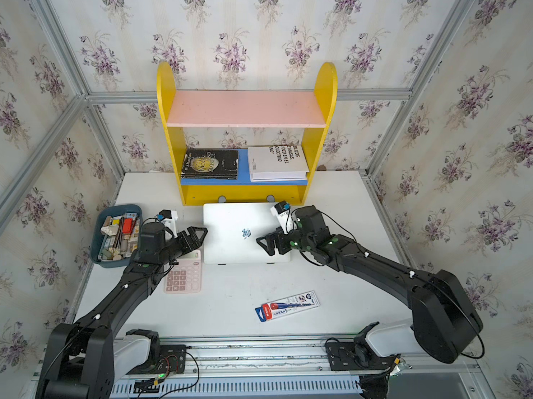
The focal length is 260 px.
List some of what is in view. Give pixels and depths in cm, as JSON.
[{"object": "black book", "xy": [198, 163], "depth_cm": 104.2}, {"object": "yellow pink shelf unit", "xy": [234, 145], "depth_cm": 117.5}, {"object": "blue red packaged tool", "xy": [295, 303], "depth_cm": 83.6}]
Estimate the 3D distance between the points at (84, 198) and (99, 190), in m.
0.128
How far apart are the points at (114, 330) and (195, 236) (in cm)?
33.3
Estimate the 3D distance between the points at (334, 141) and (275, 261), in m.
0.608
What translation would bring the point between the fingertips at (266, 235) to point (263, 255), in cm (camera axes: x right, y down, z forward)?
-0.9, 7.1, 3.1
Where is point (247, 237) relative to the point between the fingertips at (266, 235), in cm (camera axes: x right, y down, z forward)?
-6.1, 1.6, 6.2
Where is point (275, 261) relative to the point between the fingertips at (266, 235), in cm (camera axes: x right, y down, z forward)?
4.1, 10.6, 7.8
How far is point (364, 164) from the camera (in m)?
1.262
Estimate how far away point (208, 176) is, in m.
0.999
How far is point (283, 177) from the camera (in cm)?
100.8
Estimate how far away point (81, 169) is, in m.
0.969
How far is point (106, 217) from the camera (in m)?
1.014
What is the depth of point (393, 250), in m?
0.977
